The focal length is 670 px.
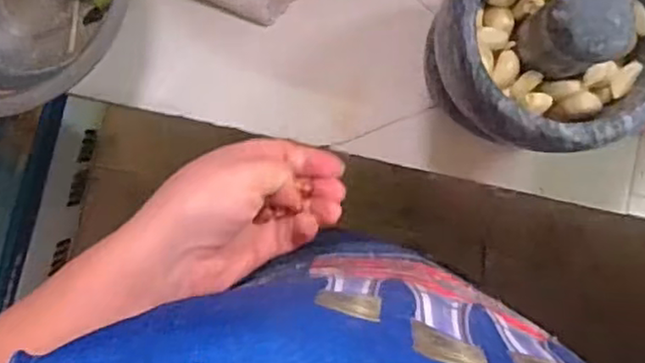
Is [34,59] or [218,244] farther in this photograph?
[34,59]

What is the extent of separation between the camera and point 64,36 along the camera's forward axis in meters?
0.55

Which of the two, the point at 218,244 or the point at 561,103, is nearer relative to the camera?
the point at 218,244

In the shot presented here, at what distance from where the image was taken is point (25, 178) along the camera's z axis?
3.363ft

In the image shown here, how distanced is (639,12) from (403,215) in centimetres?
107.7

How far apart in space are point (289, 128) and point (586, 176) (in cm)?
23.8

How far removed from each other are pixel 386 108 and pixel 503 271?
981 millimetres

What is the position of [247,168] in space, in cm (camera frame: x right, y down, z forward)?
(-4.5, -0.9, 39.3)

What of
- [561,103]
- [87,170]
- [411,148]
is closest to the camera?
[561,103]

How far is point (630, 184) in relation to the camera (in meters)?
0.55

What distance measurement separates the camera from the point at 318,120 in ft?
1.78

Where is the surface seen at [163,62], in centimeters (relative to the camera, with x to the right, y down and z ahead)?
(-13.3, -9.9, 54.1)

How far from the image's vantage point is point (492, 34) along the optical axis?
17.43 inches

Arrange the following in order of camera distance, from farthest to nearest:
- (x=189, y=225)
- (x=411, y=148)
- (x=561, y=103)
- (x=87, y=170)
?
(x=87, y=170), (x=411, y=148), (x=561, y=103), (x=189, y=225)

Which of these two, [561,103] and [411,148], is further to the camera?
[411,148]

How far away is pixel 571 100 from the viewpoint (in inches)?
16.82

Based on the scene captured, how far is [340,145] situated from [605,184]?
0.685 feet

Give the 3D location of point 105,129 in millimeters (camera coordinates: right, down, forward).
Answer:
(-438, -106, 1315)

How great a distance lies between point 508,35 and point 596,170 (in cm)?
16.7

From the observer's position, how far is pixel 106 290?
0.36m

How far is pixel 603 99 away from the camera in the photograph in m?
0.44

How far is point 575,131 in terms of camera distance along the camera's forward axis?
40.0cm

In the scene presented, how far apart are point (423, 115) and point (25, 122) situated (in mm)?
677
